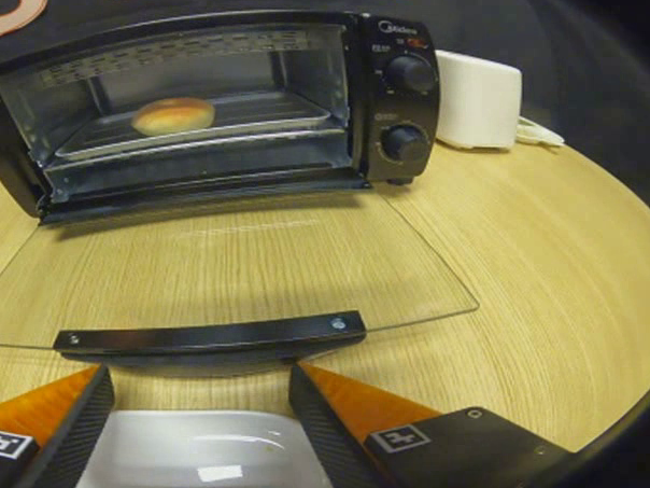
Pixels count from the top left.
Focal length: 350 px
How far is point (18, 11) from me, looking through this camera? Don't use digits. Fourteen inches
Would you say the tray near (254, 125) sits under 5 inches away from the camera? No
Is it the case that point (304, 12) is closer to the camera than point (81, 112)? Yes
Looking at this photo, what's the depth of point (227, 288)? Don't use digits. Eight inches
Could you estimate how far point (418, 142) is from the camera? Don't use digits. Ten inches
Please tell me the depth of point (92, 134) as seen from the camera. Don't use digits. Eleven inches
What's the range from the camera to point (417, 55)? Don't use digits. Nine inches
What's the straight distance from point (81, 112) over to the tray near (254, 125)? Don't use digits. Eight inches
